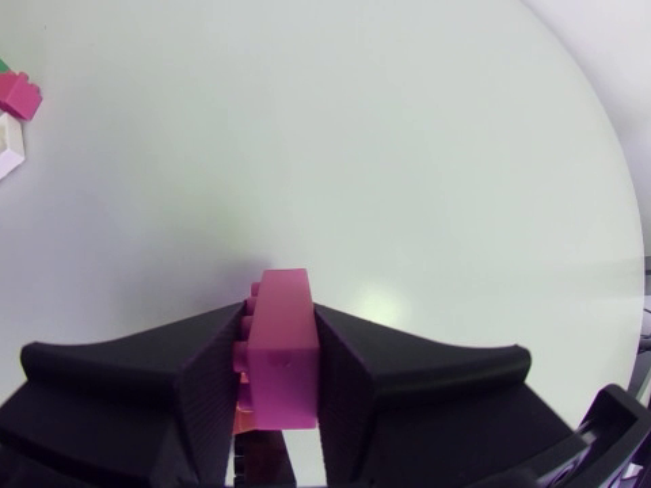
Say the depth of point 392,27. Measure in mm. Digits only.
196
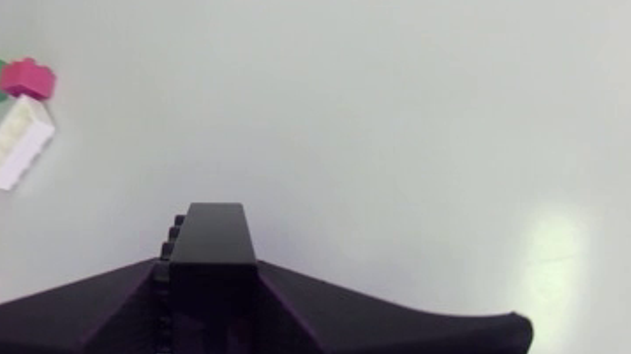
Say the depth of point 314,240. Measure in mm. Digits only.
182
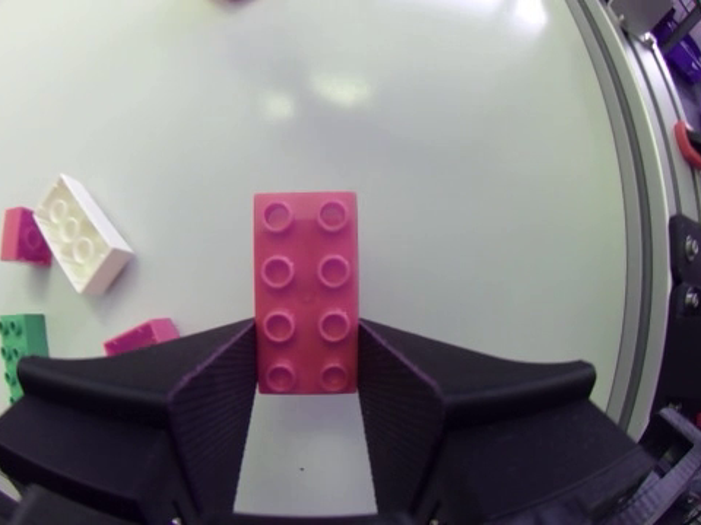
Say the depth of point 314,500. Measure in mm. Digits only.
134
